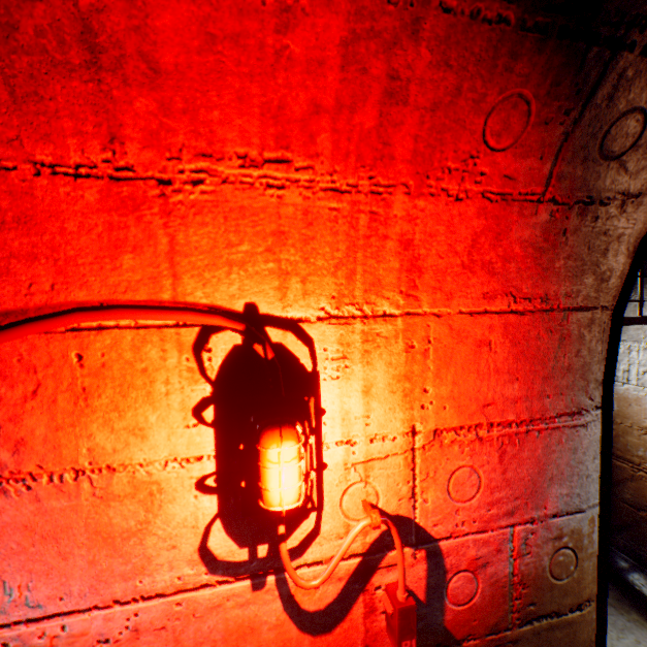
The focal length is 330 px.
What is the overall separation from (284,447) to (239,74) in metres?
0.73

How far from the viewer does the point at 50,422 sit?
28.9 inches

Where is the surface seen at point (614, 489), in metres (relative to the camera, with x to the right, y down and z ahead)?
(2.45, 1.40, 2.80)

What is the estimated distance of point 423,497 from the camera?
0.96 m

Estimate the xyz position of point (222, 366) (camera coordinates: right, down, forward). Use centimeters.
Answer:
(-25, 11, 80)

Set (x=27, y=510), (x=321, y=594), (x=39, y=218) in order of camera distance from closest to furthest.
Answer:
(x=39, y=218)
(x=27, y=510)
(x=321, y=594)

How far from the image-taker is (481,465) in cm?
100

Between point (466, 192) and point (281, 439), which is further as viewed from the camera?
point (466, 192)

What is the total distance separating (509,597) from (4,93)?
1.77 m

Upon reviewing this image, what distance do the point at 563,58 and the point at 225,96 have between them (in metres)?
0.71

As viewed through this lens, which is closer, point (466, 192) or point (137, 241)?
point (137, 241)

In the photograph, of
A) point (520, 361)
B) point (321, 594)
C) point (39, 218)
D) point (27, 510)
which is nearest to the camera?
point (39, 218)

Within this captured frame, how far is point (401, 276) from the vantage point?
0.87 metres

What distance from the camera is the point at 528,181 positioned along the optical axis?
856 millimetres

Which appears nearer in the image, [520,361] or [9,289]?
[9,289]

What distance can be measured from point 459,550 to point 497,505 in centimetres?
18

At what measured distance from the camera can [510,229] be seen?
905mm

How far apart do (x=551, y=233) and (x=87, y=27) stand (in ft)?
3.70

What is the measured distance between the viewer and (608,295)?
1.05 metres

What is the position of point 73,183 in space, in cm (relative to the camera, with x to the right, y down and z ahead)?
(-49, -28, 65)

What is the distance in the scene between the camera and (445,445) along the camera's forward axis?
966mm

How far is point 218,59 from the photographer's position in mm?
596

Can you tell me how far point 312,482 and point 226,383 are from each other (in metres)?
0.32
